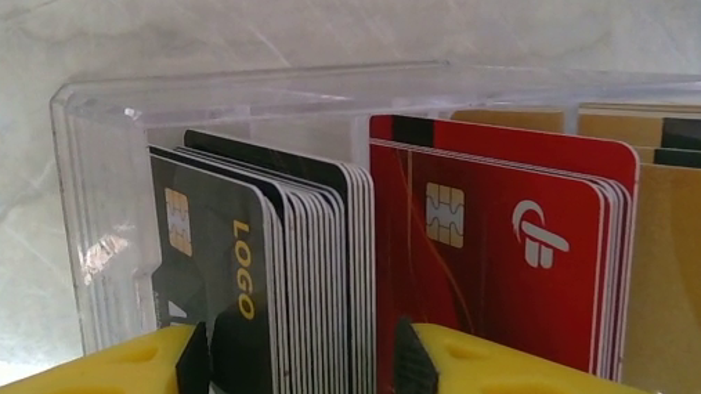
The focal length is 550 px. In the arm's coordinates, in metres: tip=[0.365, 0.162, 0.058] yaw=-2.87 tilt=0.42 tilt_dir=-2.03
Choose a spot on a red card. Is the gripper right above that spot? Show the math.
Red card: pixel (488, 246)
Spot straight below the gripper: (302, 353)
Gap right in the picture ≈ 0.032 m
Gap up in the picture ≈ 0.017 m
Picture right, in the arm's axes = (cos(yaw), sin(yaw)) = (cos(-2.87), sin(-2.87)) = (-0.963, -0.268)
Picture up, in the arm's axes = (-sin(yaw), cos(yaw)) = (0.268, -0.963)
Move = gap right · picture right + gap up · picture up = 0.032 · (-0.963, -0.268) + 0.017 · (0.268, -0.963) = (-0.026, -0.025) m
Target = tip + move = (0.365, 0.162) + (-0.026, -0.025) = (0.339, 0.137) m
Length of the move = √((-0.026)² + (-0.025)²) = 0.036 m
Lined up (within 0.02 m)? 0.036 ≥ 0.02, so no
